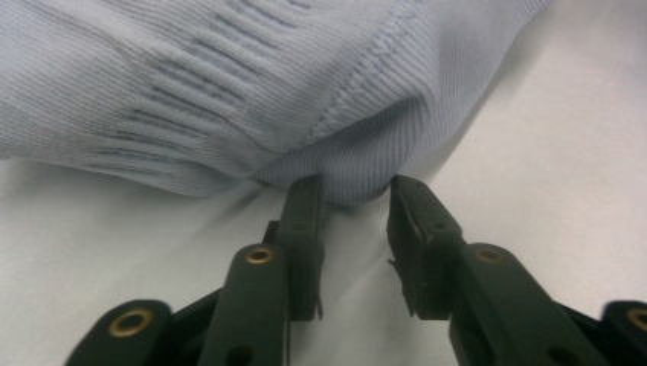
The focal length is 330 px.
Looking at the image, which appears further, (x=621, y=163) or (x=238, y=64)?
(x=621, y=163)

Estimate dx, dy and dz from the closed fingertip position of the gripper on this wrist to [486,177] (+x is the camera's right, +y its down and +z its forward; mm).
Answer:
(57, -10, 22)

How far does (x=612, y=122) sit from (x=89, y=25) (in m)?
0.214

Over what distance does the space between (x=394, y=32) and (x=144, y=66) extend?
5.3cm

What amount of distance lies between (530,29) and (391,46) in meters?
0.165

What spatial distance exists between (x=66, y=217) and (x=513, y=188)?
162 millimetres

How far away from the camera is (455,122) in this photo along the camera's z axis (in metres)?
0.109

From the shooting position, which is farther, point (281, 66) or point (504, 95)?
point (504, 95)

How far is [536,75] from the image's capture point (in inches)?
6.63

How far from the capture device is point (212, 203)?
4.40 inches

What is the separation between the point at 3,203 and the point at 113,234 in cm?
3.5

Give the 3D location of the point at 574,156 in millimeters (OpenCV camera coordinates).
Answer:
(114, -12, 149)

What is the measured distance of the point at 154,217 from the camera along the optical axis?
0.107 meters

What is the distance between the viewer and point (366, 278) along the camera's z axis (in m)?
0.110

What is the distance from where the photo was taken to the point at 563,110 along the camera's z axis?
16.1 cm

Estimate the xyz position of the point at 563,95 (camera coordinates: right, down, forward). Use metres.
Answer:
(0.121, -0.044, 0.166)

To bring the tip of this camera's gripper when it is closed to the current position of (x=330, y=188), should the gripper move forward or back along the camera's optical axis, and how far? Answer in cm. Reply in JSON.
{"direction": "back", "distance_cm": 1.8}

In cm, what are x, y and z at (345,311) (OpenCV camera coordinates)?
(0.7, 4.1, 10.4)

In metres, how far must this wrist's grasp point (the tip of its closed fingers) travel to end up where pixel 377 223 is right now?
0.013

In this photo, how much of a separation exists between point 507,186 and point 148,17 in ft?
0.443

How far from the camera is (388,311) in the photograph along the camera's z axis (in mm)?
106

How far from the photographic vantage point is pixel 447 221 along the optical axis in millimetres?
74

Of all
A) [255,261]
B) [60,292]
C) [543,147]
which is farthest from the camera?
[543,147]

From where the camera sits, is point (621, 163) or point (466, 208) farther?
point (621, 163)

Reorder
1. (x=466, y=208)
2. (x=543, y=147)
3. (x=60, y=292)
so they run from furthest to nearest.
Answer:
(x=543, y=147)
(x=466, y=208)
(x=60, y=292)

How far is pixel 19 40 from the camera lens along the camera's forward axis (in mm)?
69

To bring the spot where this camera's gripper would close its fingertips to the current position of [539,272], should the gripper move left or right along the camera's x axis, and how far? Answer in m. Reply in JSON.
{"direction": "right", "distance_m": 0.070}
